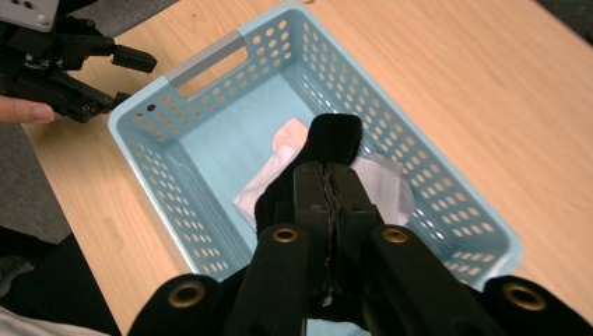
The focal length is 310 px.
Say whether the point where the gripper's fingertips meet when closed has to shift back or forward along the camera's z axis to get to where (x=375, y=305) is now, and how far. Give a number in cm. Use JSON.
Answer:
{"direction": "back", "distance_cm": 4.2}

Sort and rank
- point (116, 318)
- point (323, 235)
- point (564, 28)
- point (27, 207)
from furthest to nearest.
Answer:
point (27, 207) > point (564, 28) > point (116, 318) > point (323, 235)

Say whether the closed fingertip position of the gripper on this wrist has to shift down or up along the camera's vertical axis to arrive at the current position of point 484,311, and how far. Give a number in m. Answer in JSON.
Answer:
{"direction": "down", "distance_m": 0.017}

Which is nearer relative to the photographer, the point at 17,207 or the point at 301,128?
the point at 301,128

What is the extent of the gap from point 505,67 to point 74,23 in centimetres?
46.0

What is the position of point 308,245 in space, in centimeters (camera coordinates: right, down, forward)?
(0.3, 1.7, 6.8)

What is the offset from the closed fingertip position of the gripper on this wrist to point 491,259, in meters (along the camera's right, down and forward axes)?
(0.137, 0.062, 0.112)

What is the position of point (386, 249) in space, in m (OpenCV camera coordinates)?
(0.020, 0.018, 0.066)

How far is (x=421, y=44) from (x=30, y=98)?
401 millimetres

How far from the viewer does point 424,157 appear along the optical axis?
0.254 metres

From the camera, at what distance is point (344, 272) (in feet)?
0.261

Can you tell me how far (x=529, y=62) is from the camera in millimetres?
350

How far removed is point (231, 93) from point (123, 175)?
15.1cm

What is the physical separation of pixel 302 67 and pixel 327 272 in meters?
0.309

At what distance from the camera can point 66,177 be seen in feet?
1.111

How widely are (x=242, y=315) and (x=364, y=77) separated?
24.5 centimetres

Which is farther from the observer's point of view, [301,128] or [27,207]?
[27,207]

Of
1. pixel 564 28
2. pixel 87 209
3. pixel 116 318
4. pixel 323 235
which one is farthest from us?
pixel 564 28

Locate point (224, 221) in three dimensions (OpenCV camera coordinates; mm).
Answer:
(-74, 56, 314)

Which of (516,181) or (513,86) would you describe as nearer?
(516,181)

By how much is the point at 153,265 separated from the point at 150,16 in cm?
119.7

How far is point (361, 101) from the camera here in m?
0.289

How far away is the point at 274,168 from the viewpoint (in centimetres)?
30.6

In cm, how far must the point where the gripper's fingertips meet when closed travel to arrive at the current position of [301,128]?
22.8

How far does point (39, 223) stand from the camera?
97.0cm

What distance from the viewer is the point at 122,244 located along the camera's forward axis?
1.032 feet

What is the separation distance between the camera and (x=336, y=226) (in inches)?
3.23
